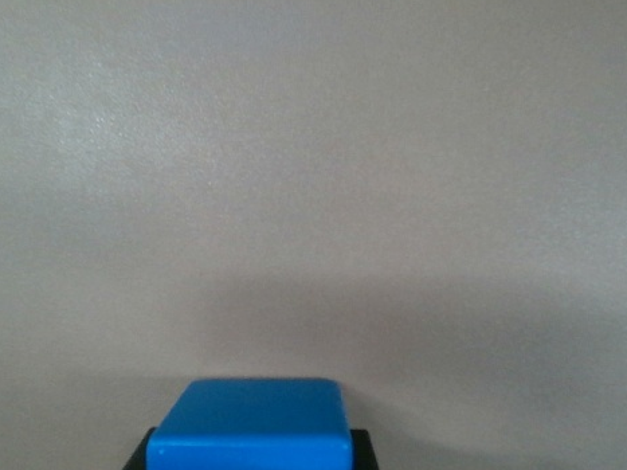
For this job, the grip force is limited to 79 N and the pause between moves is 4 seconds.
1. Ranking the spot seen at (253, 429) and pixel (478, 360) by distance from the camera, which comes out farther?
pixel (478, 360)
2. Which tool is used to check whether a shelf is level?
A spirit level
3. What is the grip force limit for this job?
79 N
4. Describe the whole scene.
A plain greyish surface fills most of the view, with soft shadows and a faint shine at the upper left. At the bottom edge is a smooth blue part with black on both sides, which is probably part of the gripper.
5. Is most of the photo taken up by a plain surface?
Yes, a plain surface fills most of the view.
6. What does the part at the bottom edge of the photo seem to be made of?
It seems to be made of smooth plastic.
